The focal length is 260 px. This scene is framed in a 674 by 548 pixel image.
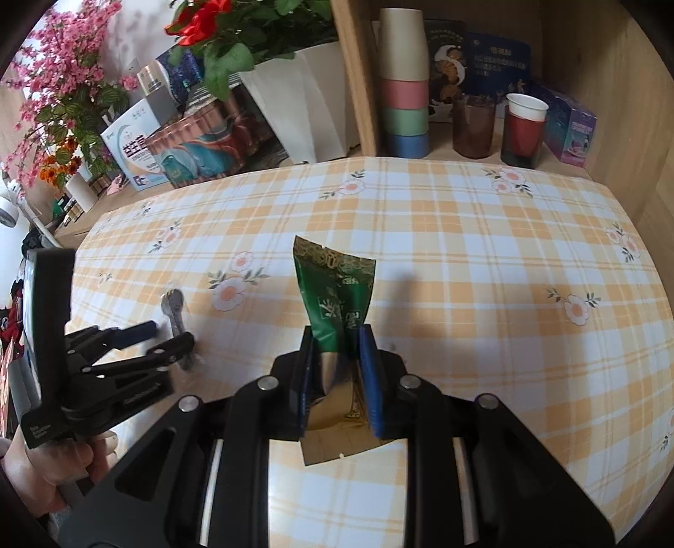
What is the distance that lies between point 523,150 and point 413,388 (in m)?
0.395

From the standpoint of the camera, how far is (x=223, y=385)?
176mm

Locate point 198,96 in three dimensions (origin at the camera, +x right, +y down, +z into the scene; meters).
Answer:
(-0.315, -0.395, 0.428)

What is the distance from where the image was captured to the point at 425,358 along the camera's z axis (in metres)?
0.164

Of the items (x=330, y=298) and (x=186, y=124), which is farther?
(x=186, y=124)

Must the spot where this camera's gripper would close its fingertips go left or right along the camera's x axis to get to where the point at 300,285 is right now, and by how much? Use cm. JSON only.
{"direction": "left", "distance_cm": 1.9}

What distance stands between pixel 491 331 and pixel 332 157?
0.339 m

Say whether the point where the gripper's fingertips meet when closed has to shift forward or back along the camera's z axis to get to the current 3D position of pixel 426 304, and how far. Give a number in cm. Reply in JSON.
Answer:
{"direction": "forward", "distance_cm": 5.9}

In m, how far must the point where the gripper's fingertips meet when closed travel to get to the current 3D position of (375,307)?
0.073

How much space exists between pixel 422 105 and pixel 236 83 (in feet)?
1.208

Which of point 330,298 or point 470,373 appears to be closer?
point 330,298

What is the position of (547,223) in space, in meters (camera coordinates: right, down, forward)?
(0.228, -0.051, 0.209)

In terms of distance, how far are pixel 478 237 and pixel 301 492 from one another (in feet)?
0.825

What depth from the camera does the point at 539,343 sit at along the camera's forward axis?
0.479 ft

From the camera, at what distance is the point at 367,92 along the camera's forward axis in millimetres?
257

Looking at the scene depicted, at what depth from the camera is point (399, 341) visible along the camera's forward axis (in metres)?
0.175

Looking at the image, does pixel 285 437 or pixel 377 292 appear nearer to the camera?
pixel 285 437

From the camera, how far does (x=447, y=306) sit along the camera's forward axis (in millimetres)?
184

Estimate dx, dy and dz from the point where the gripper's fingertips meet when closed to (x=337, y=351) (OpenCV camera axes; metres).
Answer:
(-0.001, -0.001, -0.020)

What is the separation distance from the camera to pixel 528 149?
10.88 inches

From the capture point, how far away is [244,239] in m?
0.275

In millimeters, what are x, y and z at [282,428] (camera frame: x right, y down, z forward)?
(-16, 46, 64)

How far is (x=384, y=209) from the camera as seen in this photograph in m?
0.262

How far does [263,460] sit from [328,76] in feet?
1.247

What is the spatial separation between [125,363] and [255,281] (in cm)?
13.9

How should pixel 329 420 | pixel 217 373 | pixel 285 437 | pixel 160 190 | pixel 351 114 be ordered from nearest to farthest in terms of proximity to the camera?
pixel 285 437 < pixel 329 420 < pixel 217 373 < pixel 351 114 < pixel 160 190

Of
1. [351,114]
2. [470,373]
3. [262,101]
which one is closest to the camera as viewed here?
[470,373]
